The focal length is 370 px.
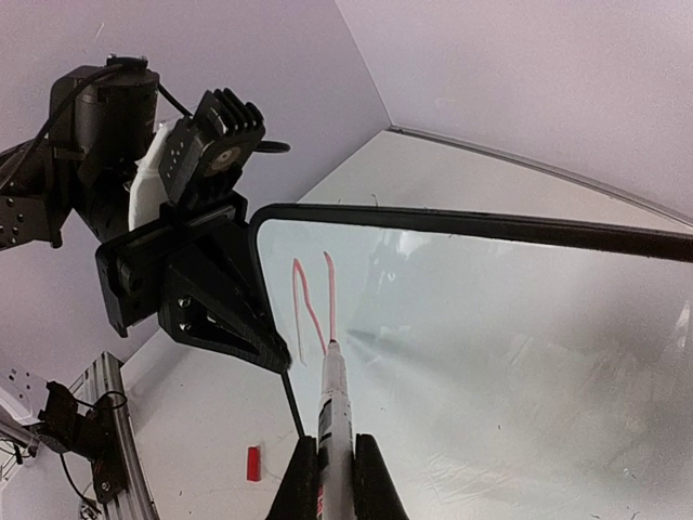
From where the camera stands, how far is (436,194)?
54.4cm

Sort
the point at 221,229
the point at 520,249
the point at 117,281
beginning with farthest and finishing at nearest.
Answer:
the point at 221,229
the point at 117,281
the point at 520,249

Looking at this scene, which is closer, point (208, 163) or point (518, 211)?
point (208, 163)

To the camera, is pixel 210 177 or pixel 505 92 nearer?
pixel 210 177

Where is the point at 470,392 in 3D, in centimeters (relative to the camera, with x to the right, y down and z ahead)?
(4.9, 4.9, 12.7)

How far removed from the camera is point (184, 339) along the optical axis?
20.6 centimetres

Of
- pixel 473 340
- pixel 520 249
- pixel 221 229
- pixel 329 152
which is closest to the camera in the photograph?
pixel 520 249

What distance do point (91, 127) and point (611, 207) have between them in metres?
0.535

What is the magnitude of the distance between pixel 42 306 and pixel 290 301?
604mm

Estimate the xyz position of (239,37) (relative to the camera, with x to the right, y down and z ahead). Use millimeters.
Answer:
(-164, -370, 528)

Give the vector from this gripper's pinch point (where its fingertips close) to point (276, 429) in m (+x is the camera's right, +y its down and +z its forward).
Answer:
(-0.074, 0.143, 0.303)

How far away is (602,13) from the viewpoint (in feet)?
0.880

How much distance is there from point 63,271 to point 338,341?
586 mm

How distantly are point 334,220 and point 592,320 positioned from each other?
0.299ft

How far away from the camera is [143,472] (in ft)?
1.399

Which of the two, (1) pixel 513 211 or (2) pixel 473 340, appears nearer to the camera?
(2) pixel 473 340

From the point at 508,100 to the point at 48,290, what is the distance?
2.645 feet

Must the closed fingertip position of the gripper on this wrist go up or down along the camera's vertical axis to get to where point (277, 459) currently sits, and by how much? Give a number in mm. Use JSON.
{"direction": "down", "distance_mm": 169}

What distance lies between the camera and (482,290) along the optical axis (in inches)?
4.14

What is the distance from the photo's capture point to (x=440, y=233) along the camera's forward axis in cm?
10.7

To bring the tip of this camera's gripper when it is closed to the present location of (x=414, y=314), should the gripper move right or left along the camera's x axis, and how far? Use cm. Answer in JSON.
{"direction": "right", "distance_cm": 2.4}

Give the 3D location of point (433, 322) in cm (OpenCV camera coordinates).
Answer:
(3.2, 2.1, 12.3)

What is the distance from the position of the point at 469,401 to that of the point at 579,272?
0.070m

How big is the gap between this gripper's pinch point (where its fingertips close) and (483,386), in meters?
0.057

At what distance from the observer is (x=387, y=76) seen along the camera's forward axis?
66.3cm

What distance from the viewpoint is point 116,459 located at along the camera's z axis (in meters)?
0.438

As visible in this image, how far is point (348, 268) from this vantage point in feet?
0.449
